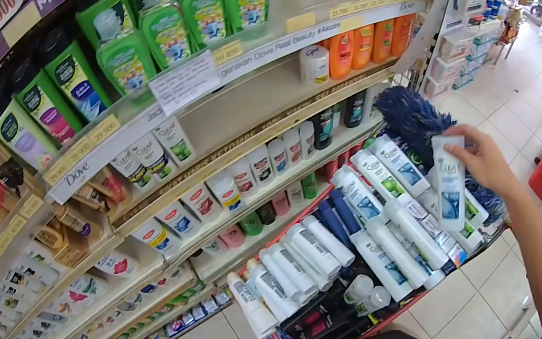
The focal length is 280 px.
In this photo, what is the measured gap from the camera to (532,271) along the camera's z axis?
0.233 metres

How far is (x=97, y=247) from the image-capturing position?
1.591 ft

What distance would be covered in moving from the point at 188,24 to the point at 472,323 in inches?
61.98

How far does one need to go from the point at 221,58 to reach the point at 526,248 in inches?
20.63

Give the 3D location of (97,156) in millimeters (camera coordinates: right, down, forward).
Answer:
(-268, -28, 363)

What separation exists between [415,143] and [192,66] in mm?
484

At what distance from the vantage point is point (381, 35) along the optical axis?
58.3 cm

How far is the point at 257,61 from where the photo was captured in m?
0.430

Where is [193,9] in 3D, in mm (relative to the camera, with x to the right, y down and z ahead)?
(-118, -230, 339)

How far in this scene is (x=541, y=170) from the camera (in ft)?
3.520

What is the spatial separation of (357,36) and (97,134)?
1.794 feet

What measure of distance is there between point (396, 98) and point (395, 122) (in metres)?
0.058

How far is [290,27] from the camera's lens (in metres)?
0.409

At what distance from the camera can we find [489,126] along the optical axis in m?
1.546

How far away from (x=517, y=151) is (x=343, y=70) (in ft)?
5.713

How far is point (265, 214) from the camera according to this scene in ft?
2.994

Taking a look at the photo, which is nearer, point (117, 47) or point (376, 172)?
point (117, 47)

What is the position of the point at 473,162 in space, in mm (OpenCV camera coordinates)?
(290, -18, 322)

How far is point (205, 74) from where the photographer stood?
15.58 inches
